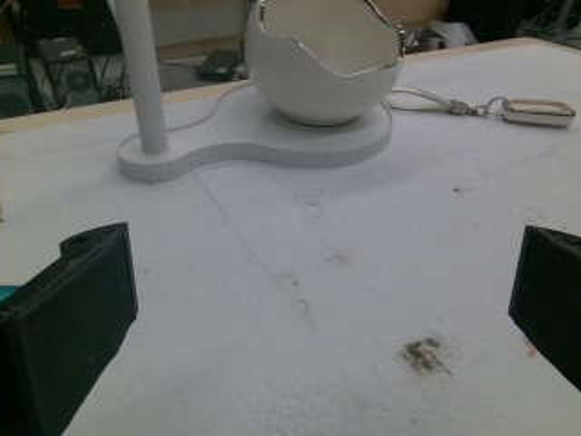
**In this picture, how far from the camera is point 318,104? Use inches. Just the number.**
12.3

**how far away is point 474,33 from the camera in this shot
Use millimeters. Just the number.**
3140

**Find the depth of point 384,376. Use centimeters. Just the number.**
18.3

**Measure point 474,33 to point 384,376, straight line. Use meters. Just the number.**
3.623

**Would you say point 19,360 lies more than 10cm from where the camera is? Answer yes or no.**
no

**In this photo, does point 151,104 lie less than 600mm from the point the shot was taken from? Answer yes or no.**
yes

